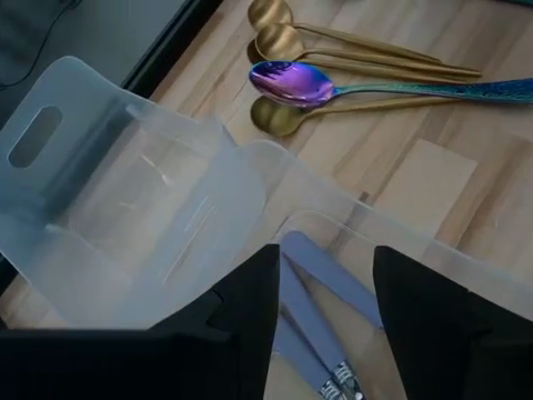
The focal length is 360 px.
required lateral move for the iridescent purple spoon at pixel (293, 83): Left.
vertical aim offset for the gold spoon at pixel (277, 118), gripper frame: Up: 2.3 cm.
range to the iridescent purple spoon at pixel (293, 83): 27.1 cm.
the gold spoon at pixel (277, 118) left or right of hand: Left.
wrist cam up-down from the tool axis to the iridescent purple spoon at pixel (293, 83): Up: 4.7 cm.
the gold spoon at pixel (277, 118) distance along gripper axis: 18.4 cm.
